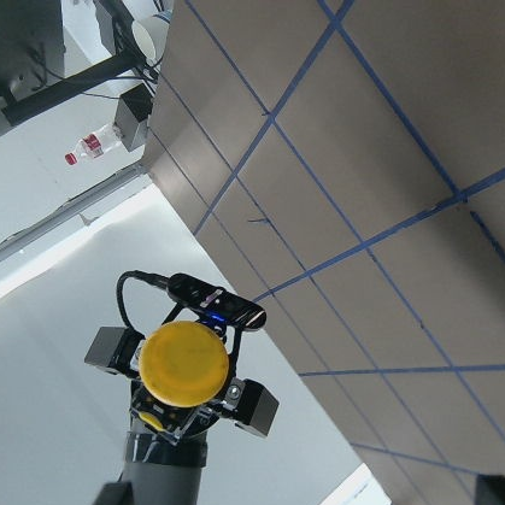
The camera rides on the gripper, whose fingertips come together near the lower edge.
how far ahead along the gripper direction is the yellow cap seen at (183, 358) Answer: 13.1cm
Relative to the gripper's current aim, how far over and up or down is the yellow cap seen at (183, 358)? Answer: left by 5.2cm; up by 0.7cm
